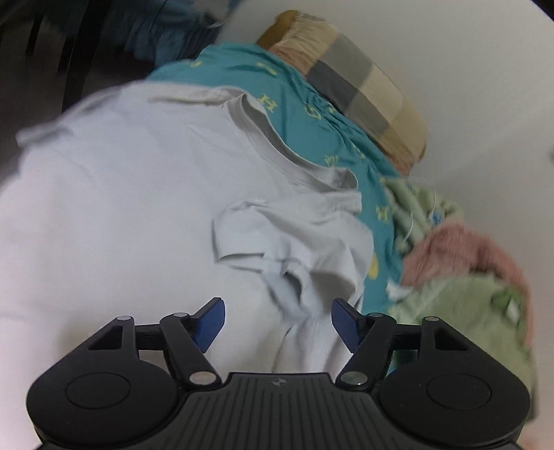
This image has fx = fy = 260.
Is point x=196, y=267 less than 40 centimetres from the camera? Yes
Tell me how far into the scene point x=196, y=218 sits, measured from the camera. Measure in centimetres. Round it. 22 centimetres, roughly.
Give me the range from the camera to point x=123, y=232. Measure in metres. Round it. I'd say 0.17 metres.
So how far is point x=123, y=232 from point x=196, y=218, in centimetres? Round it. roughly 7 centimetres
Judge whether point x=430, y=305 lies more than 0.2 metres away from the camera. Yes
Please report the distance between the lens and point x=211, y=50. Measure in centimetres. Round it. Somewhere near 46 centimetres.
